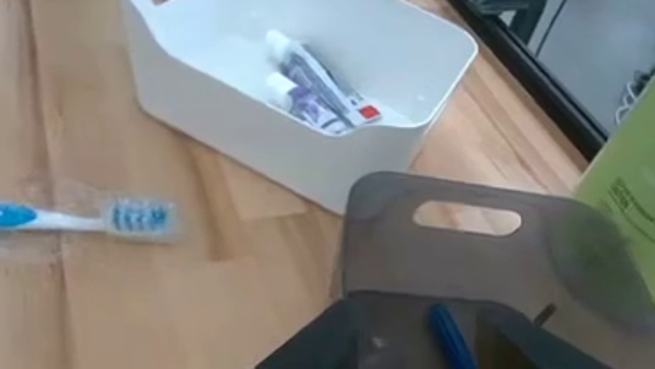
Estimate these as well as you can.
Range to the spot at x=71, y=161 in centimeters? ~33.9 centimeters
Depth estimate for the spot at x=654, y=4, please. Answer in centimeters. ~331.0 centimeters
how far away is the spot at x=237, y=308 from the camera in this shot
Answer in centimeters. ~29.1 centimeters
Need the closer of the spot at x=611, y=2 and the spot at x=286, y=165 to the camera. the spot at x=286, y=165
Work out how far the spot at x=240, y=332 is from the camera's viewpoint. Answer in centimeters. ~28.1 centimeters
